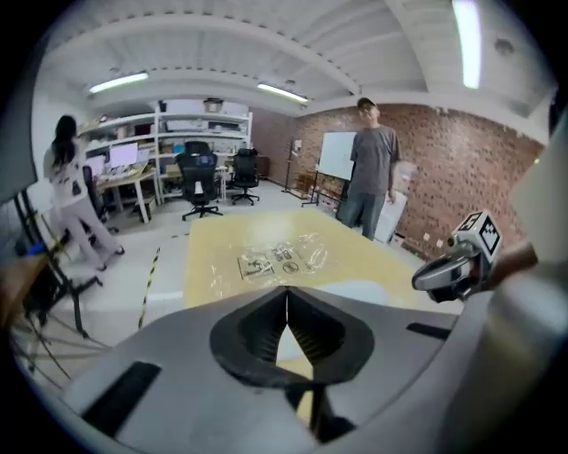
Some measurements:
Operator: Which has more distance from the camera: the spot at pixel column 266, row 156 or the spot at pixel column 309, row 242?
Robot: The spot at pixel column 266, row 156.
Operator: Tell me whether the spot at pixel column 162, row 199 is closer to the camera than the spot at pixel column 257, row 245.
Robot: Nope.
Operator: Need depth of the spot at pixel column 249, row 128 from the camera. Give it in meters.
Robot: Around 2.59m.
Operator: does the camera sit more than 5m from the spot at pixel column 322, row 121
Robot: Nope.
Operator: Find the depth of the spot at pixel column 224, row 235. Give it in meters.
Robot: Around 0.41m.
